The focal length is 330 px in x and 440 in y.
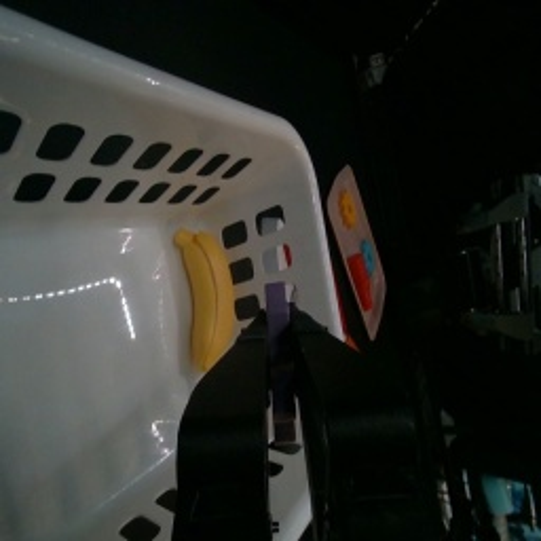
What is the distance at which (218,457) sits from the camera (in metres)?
0.07

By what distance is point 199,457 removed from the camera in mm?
69

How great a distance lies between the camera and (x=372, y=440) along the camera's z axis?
7.1 centimetres

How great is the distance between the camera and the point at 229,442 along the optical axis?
0.229 ft
